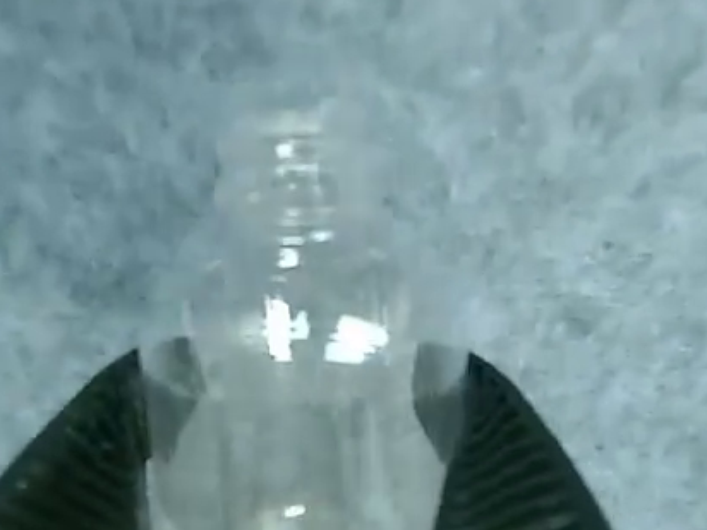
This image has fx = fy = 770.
Prompt: Between the spot at 635,441 and the spot at 417,172, which is nearer the lens?
Response: spot at 417,172

Prompt: Find out if the spot at 512,323 is farther than 7 cm from the camera
(yes/no)
Response: Yes.

Prompt: Give the depth of the spot at 112,251 relative to the camera. Answer in cm. Number only.
Response: 12.7

Prompt: Please compute the straight-line distance between the spot at 512,323 and the spot at 417,172. Answer in cm. Number only.
Response: 3.3

Prompt: depth of the spot at 450,45
Answer in cm. Number only.
Response: 11.7

Prompt: What's the distance to the spot at 503,450 from the camera position? Answer in cm. Number only.
Response: 9.8

Prompt: what is distance of the spot at 668,258 to the camera
Answer in cm. Number only.
Response: 13.3

